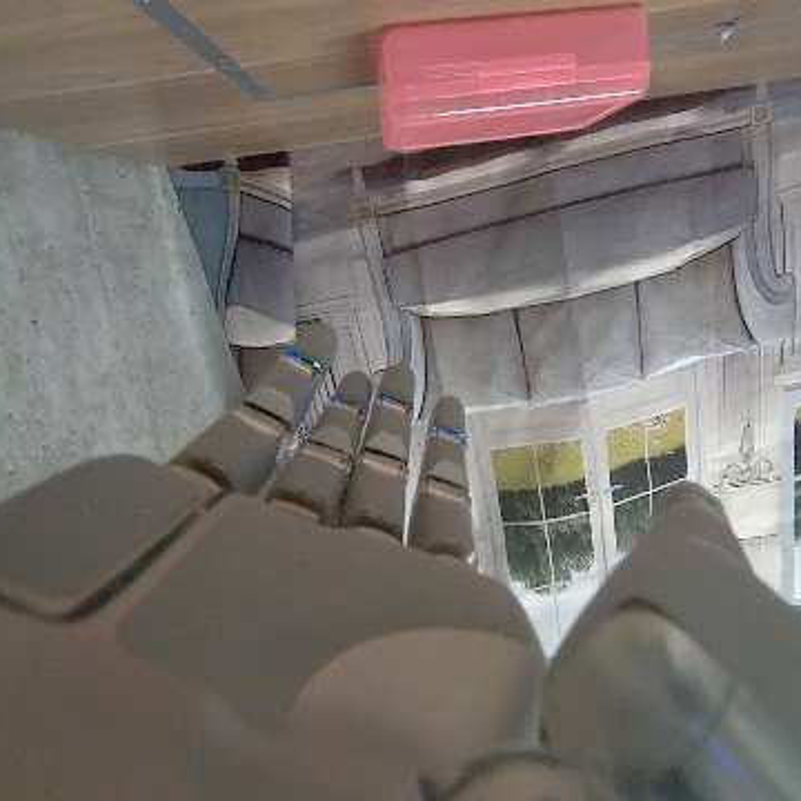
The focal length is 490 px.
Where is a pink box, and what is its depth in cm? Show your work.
Location: (515, 76)
Edges: (381, 90), (649, 65)
Size in the image = √((649 − 381)² + (90 − 65)²) = 269 px
True size ≈ 20.5 cm
Distance = focal length × true size / size in the image = 490 × 20.5 / 269 = 37.3 cm
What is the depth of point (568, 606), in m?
0.935
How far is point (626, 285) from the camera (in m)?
0.774
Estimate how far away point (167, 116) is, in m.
0.477
